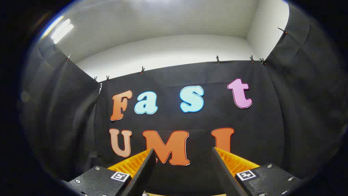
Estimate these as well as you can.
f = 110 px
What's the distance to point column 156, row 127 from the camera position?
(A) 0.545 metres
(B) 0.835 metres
(B)
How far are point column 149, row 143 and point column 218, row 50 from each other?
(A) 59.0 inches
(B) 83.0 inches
(B)
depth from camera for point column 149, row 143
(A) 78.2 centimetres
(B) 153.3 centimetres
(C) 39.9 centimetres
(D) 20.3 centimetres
(A)
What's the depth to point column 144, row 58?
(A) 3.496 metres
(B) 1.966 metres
(B)
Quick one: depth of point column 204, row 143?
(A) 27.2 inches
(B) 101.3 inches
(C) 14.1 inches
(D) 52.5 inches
(A)
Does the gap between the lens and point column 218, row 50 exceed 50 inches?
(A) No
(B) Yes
(B)
